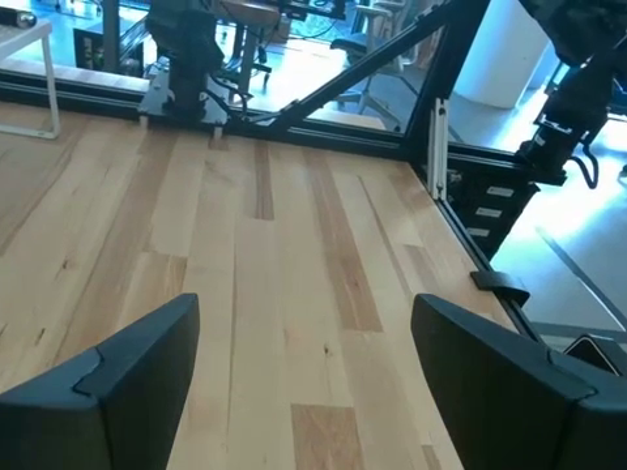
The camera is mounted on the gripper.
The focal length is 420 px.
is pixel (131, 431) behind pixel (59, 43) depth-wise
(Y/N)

N

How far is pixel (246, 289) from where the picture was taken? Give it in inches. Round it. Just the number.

15

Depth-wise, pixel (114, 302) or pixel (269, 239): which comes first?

pixel (114, 302)

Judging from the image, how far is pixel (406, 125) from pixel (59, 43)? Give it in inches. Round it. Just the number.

98

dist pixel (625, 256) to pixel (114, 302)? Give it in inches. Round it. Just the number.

115

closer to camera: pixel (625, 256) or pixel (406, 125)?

pixel (406, 125)

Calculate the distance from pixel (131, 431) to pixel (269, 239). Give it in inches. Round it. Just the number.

15

